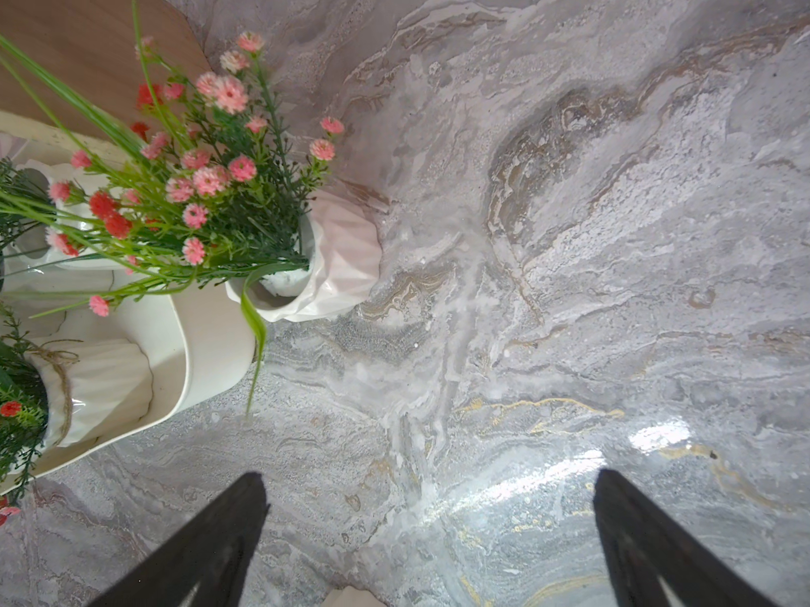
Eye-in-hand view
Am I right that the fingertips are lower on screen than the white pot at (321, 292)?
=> Yes.
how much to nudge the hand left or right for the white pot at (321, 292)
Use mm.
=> 68 millimeters left or so.
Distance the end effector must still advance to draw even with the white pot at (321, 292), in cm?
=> It's 13.4 centimeters.
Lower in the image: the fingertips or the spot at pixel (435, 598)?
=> The spot at pixel (435, 598) is lower in the image.
